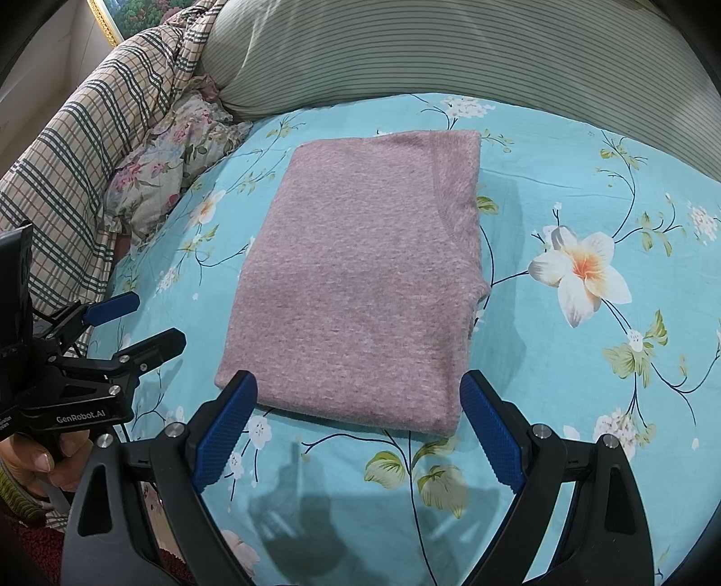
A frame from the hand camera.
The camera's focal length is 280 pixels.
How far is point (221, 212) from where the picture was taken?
Approximately 416 millimetres

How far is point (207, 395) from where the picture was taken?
Approximately 245 millimetres

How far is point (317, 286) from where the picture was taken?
Approximately 225 millimetres

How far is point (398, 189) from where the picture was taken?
Approximately 251 millimetres

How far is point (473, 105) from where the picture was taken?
Approximately 312 millimetres

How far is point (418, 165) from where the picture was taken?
Approximately 255 millimetres

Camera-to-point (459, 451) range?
Approximately 163 millimetres

